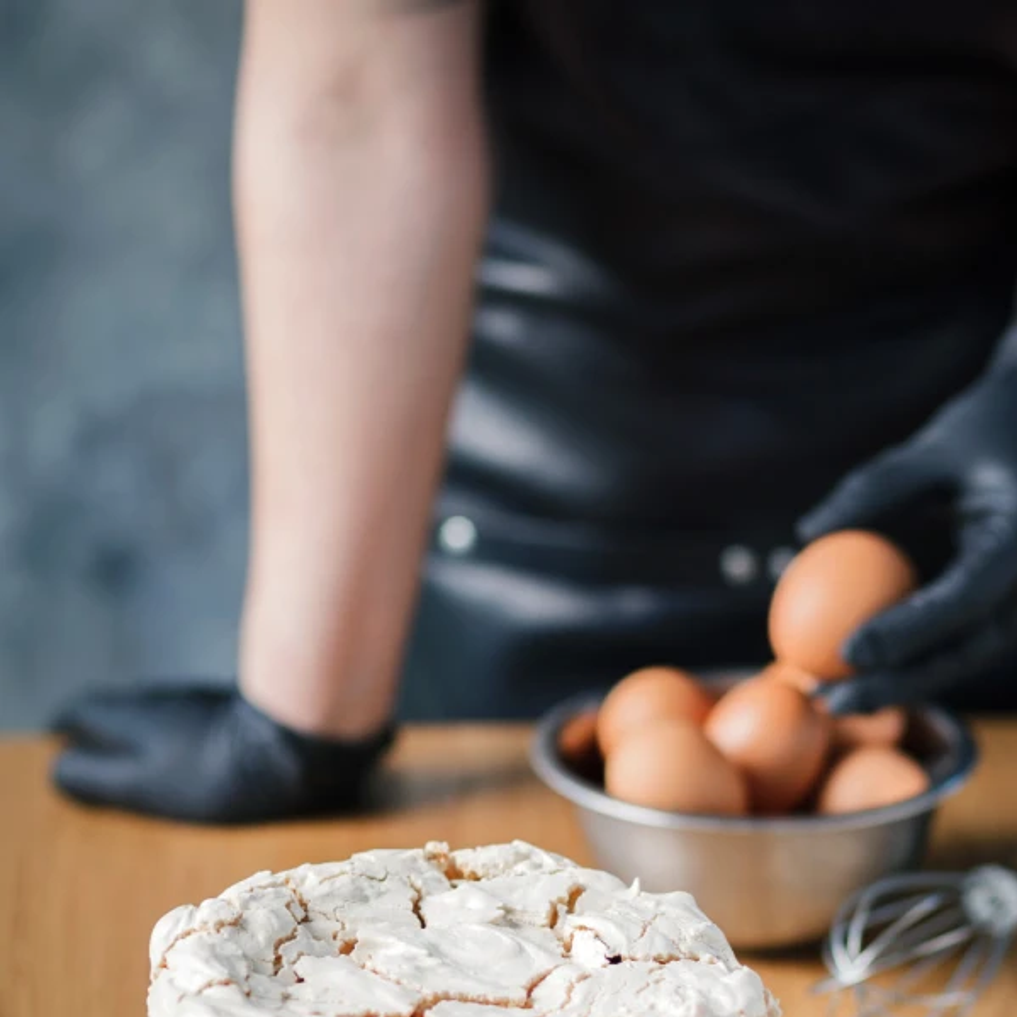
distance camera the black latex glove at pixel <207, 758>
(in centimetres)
Its depth is about 108 cm.
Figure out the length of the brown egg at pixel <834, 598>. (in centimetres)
close to 6 cm
